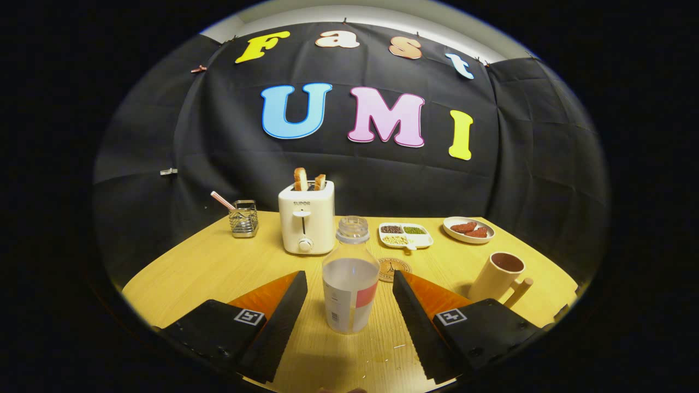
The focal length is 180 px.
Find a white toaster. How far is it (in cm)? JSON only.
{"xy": [307, 206], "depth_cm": 40.2}
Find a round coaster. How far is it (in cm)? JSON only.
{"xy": [391, 263], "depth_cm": 40.2}
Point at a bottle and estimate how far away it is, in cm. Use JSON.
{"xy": [350, 263], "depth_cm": 15.8}
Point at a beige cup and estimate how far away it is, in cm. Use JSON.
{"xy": [493, 274], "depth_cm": 19.9}
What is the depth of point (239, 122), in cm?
62.0
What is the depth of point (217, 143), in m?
0.625
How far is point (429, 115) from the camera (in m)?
0.724
